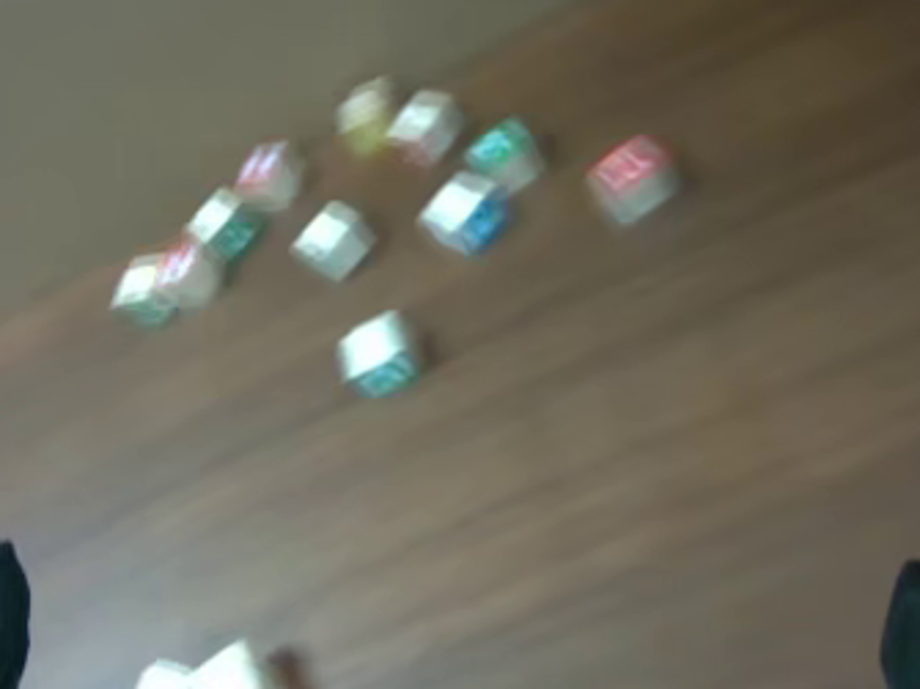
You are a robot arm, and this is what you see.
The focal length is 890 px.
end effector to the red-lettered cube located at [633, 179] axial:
41.5 cm
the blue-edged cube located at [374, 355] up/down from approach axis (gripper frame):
18.5 cm down
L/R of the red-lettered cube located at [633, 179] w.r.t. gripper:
right
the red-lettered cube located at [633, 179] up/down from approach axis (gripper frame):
9.1 cm down
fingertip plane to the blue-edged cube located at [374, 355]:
37.8 cm
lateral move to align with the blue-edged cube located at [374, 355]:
4.9 cm to the left
